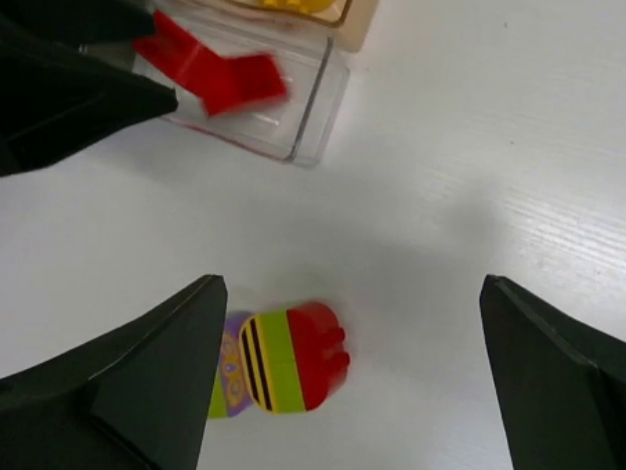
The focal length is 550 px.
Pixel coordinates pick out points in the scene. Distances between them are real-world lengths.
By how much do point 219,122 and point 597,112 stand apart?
0.259m

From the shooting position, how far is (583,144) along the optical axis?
1.082ft

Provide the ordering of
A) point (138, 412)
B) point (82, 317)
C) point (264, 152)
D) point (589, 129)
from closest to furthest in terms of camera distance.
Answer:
point (138, 412) < point (589, 129) < point (264, 152) < point (82, 317)

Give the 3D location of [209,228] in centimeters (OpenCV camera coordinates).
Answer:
(-7.5, -0.5, 40.3)

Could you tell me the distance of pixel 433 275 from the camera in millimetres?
360

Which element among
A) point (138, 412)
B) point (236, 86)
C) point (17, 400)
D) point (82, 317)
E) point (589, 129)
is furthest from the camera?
point (82, 317)

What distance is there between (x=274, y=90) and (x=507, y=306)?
27.7 cm

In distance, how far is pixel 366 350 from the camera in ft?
1.228

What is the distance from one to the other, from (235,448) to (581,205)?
0.293 metres

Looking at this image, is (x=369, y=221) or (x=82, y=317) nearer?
(x=369, y=221)

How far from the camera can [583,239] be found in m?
0.332

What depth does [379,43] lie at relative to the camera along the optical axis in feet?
1.194

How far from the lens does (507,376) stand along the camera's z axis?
0.400ft

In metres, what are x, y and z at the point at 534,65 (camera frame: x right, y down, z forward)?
(0.143, -0.110, 0.336)

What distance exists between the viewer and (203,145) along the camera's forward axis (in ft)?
1.321

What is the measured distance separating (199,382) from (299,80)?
11.42 inches

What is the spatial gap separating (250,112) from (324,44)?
0.071 meters

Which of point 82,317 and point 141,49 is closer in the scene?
point 141,49

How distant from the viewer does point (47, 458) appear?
0.068 meters

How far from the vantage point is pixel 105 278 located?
1.406 ft

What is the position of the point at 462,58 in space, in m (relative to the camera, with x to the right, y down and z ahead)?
(0.099, -0.117, 0.349)

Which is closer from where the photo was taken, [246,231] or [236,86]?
[236,86]

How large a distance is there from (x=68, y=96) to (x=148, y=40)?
0.443ft
